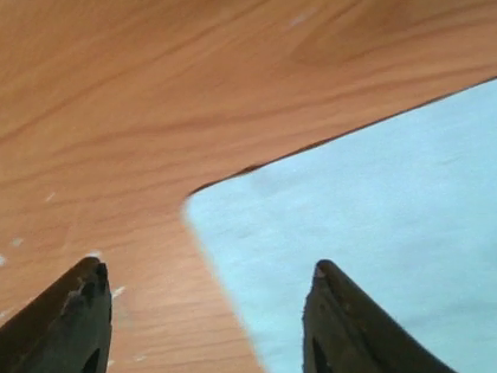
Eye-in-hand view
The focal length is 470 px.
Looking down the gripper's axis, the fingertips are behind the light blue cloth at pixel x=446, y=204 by 4.7cm.
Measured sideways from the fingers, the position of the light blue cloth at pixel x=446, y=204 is 7.4cm to the right.
